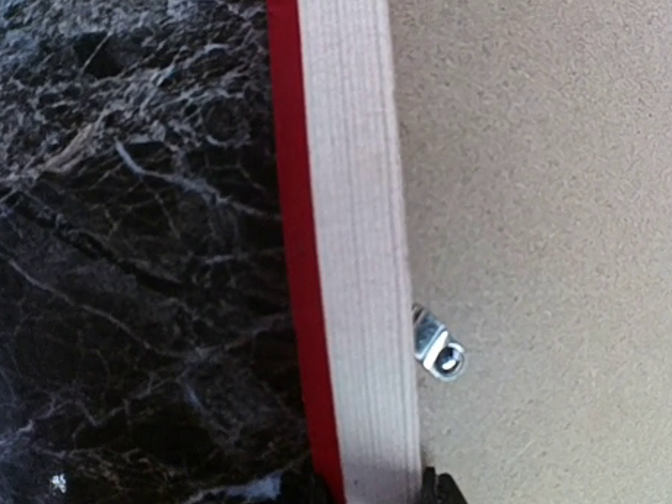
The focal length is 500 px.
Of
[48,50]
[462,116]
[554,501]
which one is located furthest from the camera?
[554,501]

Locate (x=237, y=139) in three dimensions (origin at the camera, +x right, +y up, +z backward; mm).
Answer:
(-18, 20, -87)

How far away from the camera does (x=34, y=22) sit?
2.80 inches

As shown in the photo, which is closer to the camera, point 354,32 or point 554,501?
point 354,32

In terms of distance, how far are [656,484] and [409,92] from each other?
15.3 centimetres

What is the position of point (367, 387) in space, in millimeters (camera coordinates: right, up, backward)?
(5, -23, -81)

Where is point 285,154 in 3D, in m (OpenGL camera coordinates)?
(-0.009, 0.017, -0.084)

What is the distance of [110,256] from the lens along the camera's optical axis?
0.268 feet

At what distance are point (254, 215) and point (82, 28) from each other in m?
0.047

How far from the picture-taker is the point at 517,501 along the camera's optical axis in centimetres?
11.2

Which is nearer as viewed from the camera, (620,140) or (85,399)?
(85,399)

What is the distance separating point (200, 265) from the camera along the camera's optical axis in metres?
0.087

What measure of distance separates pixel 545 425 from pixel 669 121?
0.292 feet

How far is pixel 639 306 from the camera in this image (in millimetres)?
117

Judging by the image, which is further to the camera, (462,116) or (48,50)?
(462,116)

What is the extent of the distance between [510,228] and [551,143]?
22 mm

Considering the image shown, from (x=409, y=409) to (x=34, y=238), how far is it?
0.072 metres

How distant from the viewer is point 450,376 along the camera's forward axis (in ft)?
0.326

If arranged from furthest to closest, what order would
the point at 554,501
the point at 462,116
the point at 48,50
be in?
1. the point at 554,501
2. the point at 462,116
3. the point at 48,50

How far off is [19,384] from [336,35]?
8.3cm

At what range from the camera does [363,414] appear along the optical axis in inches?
3.21

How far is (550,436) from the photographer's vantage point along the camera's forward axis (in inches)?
4.40

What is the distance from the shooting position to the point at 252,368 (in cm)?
9.3
